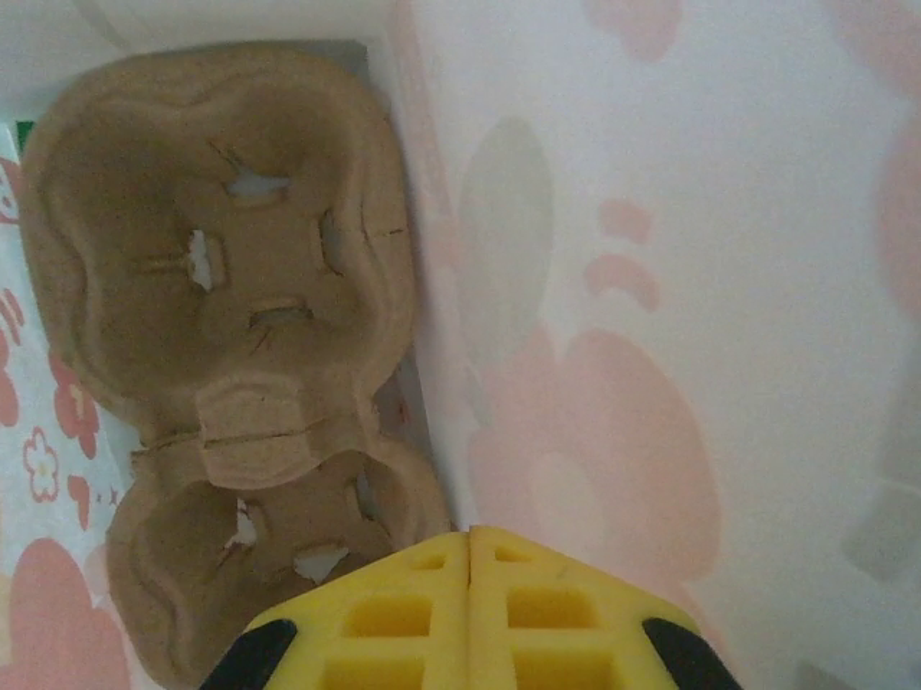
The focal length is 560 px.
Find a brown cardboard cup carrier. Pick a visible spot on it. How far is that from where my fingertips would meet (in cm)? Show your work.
Where the fingertips would meet: at (468, 558), depth: about 9.3 cm
Brown cardboard cup carrier: at (230, 360), depth: about 18.3 cm
Ahead = object depth - fingertip depth = 18.3 - 9.3 = 9.0 cm
Right of the fingertips: about -7.7 cm
Down from the fingertips: about -3.1 cm
Straight-line distance = sqrt(ahead^2 + right^2 + down^2) = sqrt(9.0^2 + (-7.7)^2 + (-3.1)^2) = 12.2 cm
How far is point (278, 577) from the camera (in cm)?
22.3
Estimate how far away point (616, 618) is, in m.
0.063
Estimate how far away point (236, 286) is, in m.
0.206
